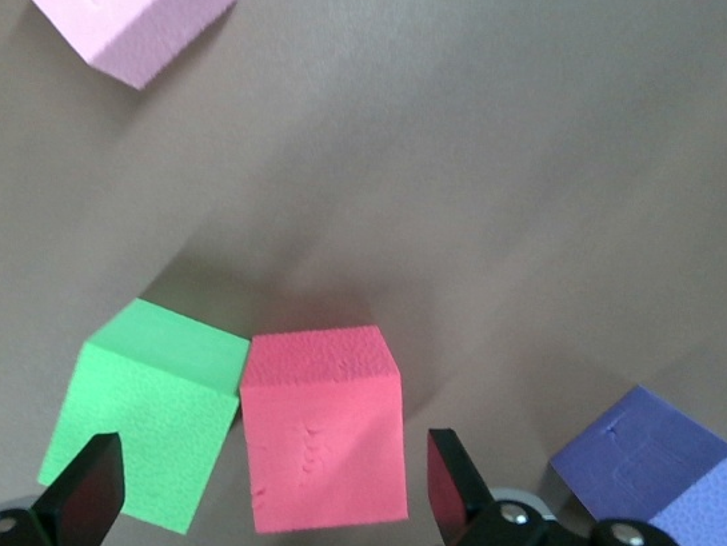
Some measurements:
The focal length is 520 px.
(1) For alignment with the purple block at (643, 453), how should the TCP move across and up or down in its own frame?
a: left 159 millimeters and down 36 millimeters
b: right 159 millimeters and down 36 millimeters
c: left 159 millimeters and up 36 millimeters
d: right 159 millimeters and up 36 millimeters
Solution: b
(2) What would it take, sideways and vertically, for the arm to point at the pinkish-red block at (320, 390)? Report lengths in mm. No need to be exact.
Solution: right 15 millimeters and up 5 millimeters
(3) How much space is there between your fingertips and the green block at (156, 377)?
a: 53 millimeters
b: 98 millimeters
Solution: a
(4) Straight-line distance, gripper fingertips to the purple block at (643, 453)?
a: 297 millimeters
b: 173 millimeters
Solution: b
